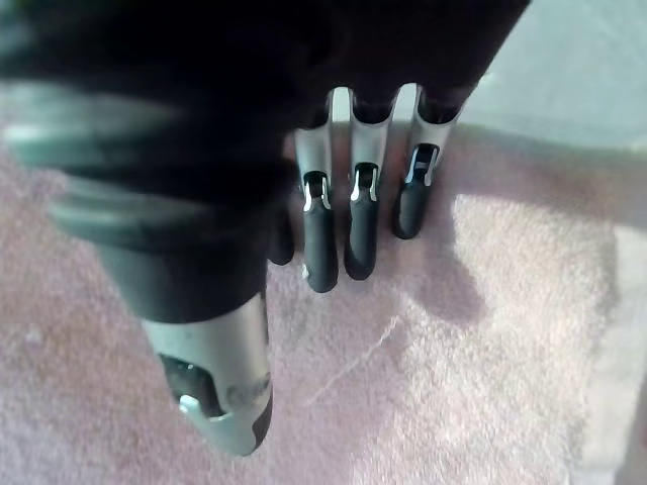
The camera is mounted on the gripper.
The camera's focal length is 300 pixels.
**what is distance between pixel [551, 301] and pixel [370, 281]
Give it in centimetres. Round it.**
Between pixel [551, 301] and pixel [370, 281], the distance is 8 cm.

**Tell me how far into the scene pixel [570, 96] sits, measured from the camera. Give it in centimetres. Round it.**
Along the camera's viewing axis, pixel [570, 96] is 13 cm out.

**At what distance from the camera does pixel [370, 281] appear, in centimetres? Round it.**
Pixel [370, 281] is at a depth of 14 cm.

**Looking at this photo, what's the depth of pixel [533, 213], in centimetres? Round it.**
In this image, the depth of pixel [533, 213] is roughly 13 cm.

